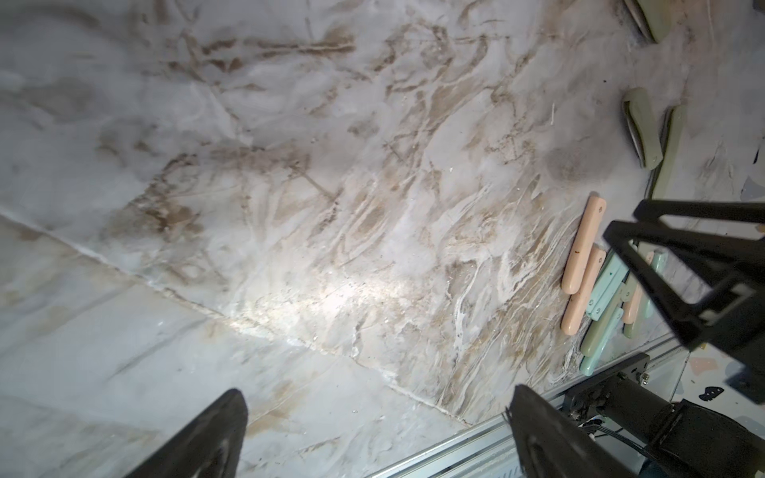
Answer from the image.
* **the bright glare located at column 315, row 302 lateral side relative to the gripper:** Left.
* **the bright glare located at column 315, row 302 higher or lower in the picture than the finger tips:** Higher.
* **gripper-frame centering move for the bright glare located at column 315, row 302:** Left by 0.043 meters, down by 0.027 meters.
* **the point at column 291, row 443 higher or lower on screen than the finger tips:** Lower.
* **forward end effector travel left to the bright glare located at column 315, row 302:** 0.088 meters.
